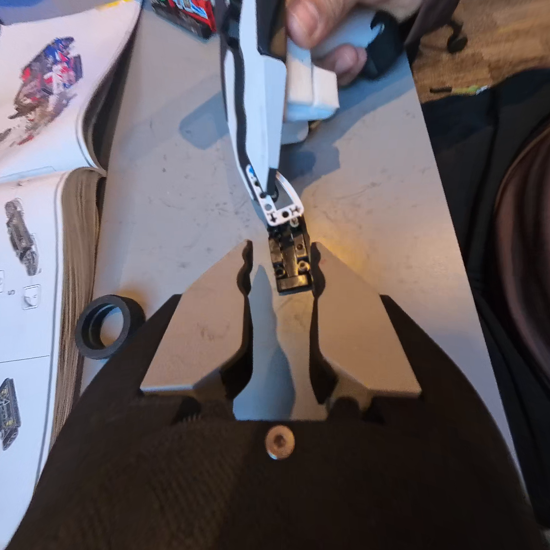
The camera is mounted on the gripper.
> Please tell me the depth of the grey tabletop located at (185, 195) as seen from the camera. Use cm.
20.5 cm
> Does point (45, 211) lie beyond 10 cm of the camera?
Yes
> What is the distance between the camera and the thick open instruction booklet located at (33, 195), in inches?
7.5 in
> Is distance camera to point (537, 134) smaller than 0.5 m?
Yes
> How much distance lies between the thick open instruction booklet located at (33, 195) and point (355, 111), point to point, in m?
0.255 m
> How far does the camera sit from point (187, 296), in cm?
9.4 cm
